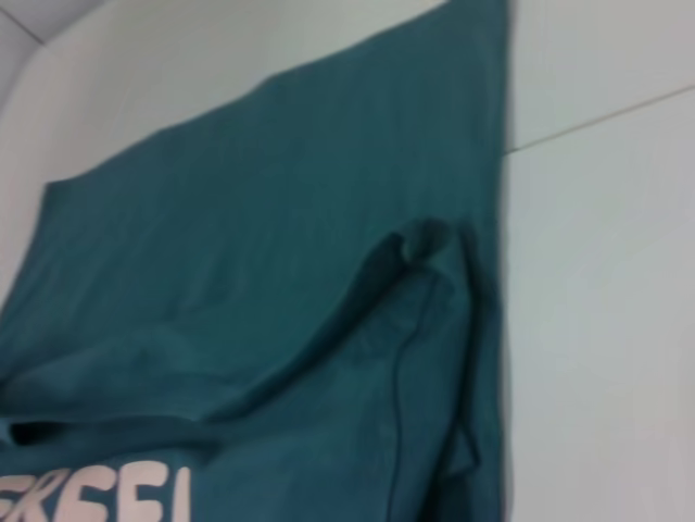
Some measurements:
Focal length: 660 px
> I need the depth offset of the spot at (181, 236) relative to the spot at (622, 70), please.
6.6 inches
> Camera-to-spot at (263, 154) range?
20.5 inches
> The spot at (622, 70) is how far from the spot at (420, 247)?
5.6 inches
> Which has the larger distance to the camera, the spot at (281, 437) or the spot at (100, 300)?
the spot at (100, 300)
